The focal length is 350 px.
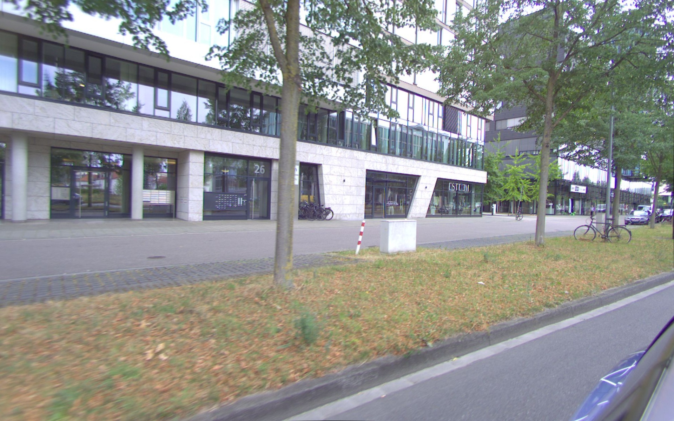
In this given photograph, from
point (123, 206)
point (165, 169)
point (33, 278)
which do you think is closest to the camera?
point (33, 278)

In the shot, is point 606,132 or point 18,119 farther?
point 606,132

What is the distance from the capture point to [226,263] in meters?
7.63

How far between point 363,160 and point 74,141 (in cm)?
1614

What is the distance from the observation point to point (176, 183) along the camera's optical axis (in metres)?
18.7

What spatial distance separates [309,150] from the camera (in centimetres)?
2121

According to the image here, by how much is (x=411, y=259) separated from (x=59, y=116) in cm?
1448

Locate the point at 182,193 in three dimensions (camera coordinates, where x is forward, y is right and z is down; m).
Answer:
(17.98, -7.74, -0.66)

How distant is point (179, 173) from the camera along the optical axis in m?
18.4

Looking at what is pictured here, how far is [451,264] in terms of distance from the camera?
7586mm

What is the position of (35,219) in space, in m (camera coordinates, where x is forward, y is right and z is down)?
(14.75, -12.55, 0.53)

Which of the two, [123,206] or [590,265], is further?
[123,206]

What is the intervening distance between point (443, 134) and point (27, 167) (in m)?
27.7

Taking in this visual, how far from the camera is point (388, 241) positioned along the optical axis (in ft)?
30.2

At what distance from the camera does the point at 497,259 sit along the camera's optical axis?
805 cm

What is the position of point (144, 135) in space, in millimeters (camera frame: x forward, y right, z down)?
(15558, -8416, -3025)

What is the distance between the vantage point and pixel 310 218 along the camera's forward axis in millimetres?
20654

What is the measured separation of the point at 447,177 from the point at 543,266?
24.5 meters

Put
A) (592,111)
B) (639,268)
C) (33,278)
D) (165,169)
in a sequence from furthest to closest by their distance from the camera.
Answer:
(165,169)
(592,111)
(639,268)
(33,278)

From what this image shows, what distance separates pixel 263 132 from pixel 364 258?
13232mm

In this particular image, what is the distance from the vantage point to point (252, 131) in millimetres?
19153

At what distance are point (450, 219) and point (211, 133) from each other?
688 inches

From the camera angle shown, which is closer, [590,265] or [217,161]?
[590,265]
